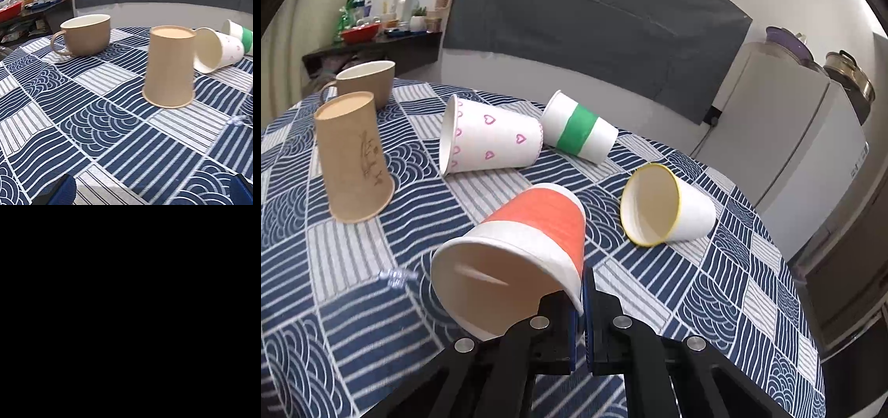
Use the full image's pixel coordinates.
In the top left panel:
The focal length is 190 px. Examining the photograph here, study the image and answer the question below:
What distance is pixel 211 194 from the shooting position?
136 mm

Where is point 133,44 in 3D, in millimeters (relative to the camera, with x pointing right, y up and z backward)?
(13, 129, -410)

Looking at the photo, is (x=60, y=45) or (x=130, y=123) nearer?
(x=130, y=123)

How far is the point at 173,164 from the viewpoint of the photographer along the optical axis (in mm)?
165

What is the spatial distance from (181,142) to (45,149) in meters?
0.143

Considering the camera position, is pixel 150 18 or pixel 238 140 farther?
pixel 150 18

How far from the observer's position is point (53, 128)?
8.45 inches

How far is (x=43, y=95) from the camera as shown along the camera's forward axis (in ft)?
0.883

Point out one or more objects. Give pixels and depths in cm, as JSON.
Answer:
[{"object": "round table", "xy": [106, 138], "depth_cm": 19.7}, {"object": "brown mug", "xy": [87, 34], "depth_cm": 32.9}]

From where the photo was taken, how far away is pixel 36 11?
2.370ft

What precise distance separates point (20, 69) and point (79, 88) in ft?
0.637

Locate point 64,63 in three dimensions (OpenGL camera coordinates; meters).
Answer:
(-0.121, 0.078, -0.354)

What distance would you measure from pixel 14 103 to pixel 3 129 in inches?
2.20

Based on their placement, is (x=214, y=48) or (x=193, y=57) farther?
(x=214, y=48)

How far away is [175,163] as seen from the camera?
0.166 metres

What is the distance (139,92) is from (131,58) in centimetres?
11.6

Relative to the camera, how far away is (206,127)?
0.199m

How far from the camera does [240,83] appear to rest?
10.57 inches
